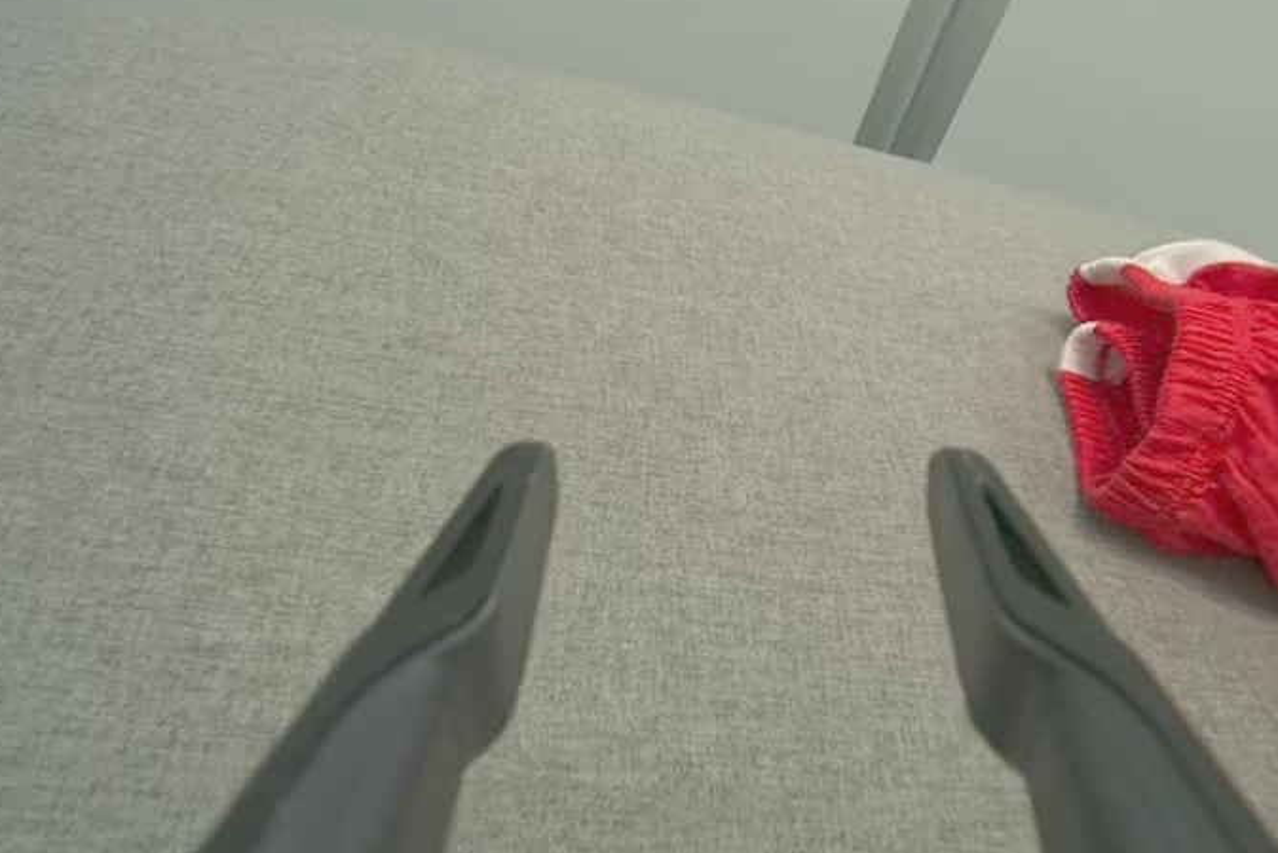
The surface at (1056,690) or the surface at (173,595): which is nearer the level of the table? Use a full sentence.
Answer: Of the surface at (1056,690) and the surface at (173,595), the surface at (173,595) is lower.
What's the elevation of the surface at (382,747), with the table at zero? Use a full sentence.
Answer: Relative to the table, the height of the surface at (382,747) is 3.4 inches.
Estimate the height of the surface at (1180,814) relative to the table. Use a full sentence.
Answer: Relative to the table, the height of the surface at (1180,814) is 4.2 inches.
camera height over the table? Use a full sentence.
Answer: The lens's height over the table is 6.3 inches.
